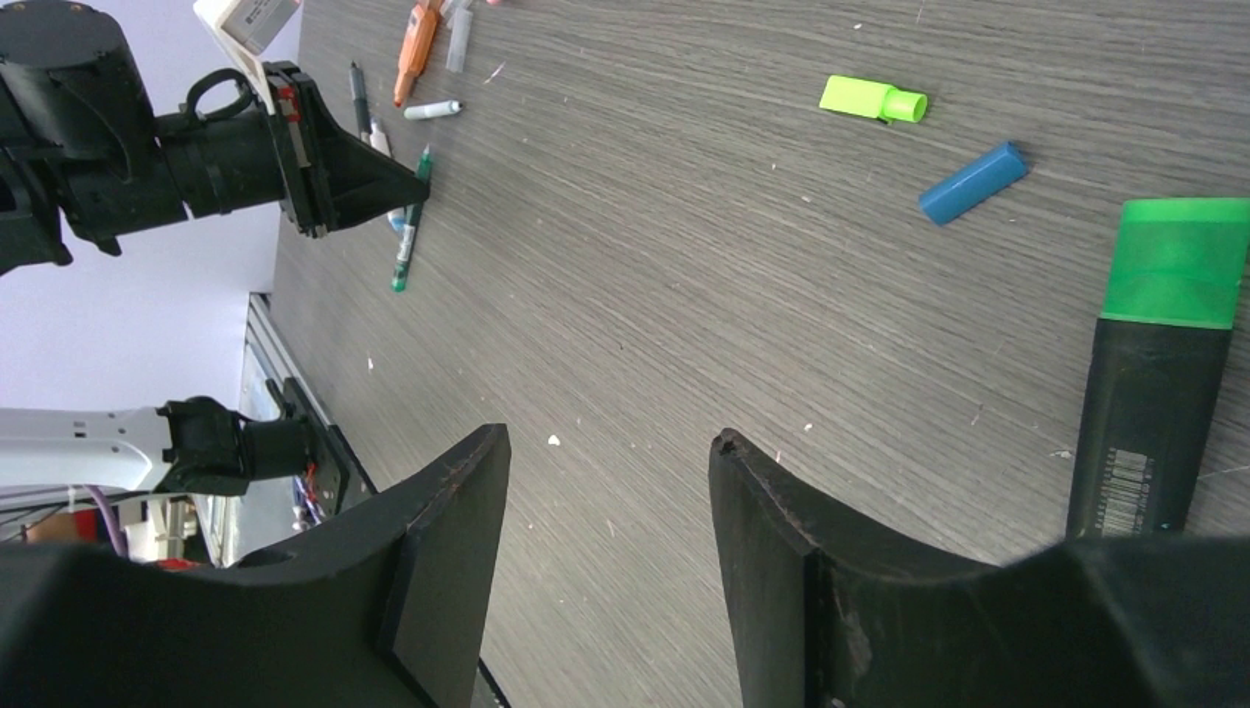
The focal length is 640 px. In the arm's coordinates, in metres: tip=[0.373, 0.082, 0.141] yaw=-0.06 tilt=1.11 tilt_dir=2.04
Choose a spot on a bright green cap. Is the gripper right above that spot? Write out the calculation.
Bright green cap: at (1178, 264)
Spot straight below the gripper: (855, 412)
Gap right in the picture ~ 0.096 m
Gap up in the picture ~ 0.042 m
Picture right, in the arm's axes = (cos(yaw), sin(yaw)) = (cos(-0.06), sin(-0.06)) = (0.998, -0.060)
Picture up, in the arm's axes = (-sin(yaw), cos(yaw)) = (0.060, 0.998)
Move = gap right * picture right + gap up * picture up = 0.096 * (0.998, -0.060) + 0.042 * (0.060, 0.998) = (0.098, 0.036) m
Goal = tip + move = (0.373, 0.082) + (0.098, 0.036) = (0.471, 0.118) m
Length of the move = sqrt(0.098**2 + 0.036**2) = 0.104 m
Lined up (within 0.02 m)? 0.104 >= 0.02, so no
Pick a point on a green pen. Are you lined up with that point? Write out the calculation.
Green pen: at (428, 161)
Spot straight below the gripper: (855, 412)
Gap right in the picture ~ -0.333 m
Gap up in the picture ~ 0.175 m
Picture right, in the arm's axes = (cos(yaw), sin(yaw)) = (cos(-0.06), sin(-0.06)) = (0.998, -0.060)
Picture up, in the arm's axes = (-sin(yaw), cos(yaw)) = (0.060, 0.998)
Move = gap right * picture right + gap up * picture up = -0.333 * (0.998, -0.060) + 0.175 * (0.060, 0.998) = (-0.322, 0.195) m
Goal = tip + move = (0.373, 0.082) + (-0.322, 0.195) = (0.051, 0.277) m
Length of the move = sqrt((-0.322)**2 + 0.195**2) = 0.376 m
Lined up (within 0.02 m)? 0.376 >= 0.02, so no
